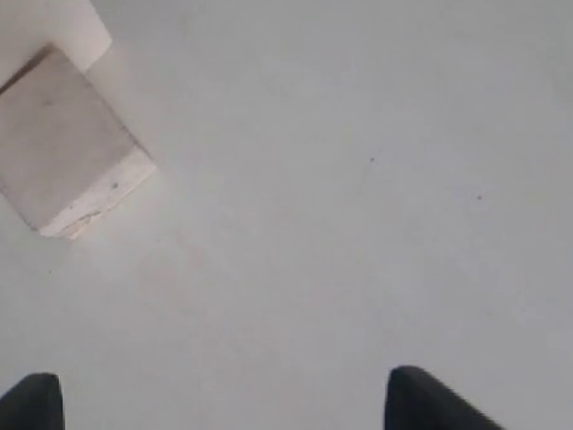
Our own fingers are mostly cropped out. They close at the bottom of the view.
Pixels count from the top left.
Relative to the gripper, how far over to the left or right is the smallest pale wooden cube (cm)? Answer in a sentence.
The arm's lateral step to align the jaws with the smallest pale wooden cube is 5.0 centimetres left.
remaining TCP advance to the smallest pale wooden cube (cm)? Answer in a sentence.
The approach depth from the fingertips to the smallest pale wooden cube is about 8.2 centimetres.
